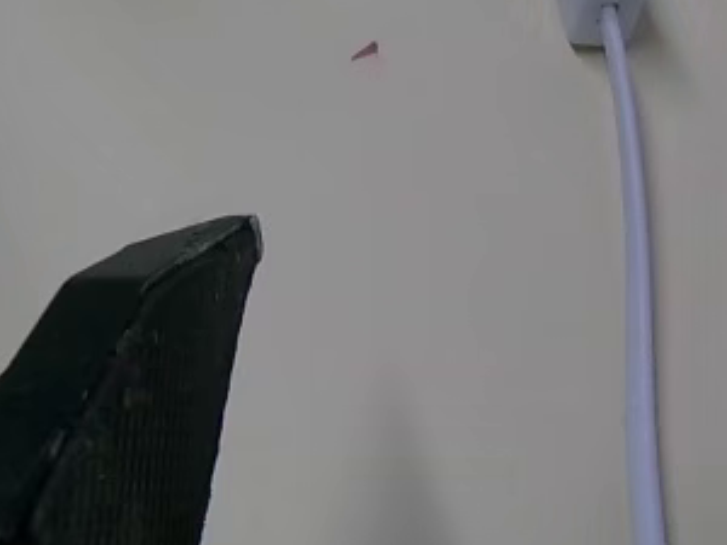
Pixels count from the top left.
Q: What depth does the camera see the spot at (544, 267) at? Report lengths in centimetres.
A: 17.6
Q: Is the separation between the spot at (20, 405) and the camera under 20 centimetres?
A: Yes
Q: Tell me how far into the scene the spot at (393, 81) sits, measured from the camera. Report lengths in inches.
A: 8.0
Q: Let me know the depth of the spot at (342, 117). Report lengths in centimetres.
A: 19.9
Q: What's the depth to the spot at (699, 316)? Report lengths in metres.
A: 0.170
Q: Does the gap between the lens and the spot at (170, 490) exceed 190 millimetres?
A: No
